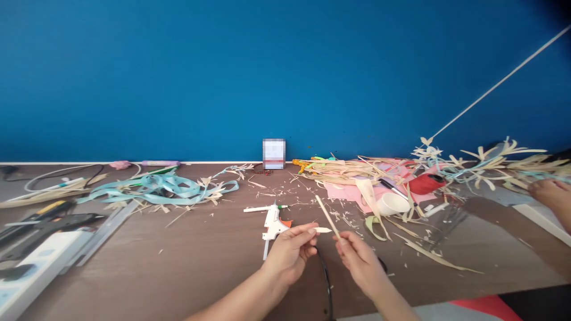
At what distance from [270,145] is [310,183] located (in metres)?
0.220

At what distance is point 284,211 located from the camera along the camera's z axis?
0.408 m

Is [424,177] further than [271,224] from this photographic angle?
Yes

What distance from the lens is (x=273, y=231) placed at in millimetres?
342

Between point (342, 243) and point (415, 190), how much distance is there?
0.407 m

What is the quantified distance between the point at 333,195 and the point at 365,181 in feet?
0.418

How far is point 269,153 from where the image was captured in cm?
47.8

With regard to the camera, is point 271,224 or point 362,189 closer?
point 271,224

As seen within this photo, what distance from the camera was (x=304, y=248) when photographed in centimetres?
27.5

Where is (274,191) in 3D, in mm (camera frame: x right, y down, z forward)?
(-57, 140, 460)

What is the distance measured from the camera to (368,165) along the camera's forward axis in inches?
21.87

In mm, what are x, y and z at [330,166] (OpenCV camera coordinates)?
(141, 41, 542)

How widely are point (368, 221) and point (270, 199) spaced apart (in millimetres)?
283

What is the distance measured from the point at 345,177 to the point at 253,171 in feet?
1.091

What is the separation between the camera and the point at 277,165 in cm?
53.5

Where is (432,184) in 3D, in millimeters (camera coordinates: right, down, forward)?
(440, 108, 452)

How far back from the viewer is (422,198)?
487mm

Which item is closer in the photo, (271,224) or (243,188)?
(271,224)

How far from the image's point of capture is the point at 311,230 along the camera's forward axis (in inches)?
10.78

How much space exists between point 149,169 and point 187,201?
25.1 centimetres

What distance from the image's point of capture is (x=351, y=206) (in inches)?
17.29
